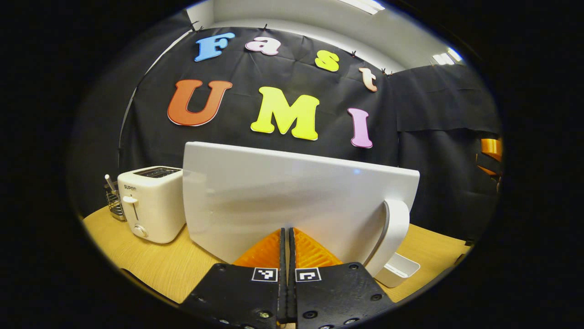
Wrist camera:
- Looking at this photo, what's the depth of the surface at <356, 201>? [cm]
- 13.3 centimetres
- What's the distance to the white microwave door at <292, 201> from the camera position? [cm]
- 14.7 centimetres
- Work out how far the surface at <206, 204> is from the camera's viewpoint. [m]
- 0.185 metres
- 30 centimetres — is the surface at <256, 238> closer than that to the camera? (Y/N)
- Y
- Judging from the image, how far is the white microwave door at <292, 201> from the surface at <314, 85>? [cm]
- 87.6 centimetres
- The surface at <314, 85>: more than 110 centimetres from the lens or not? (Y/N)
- N
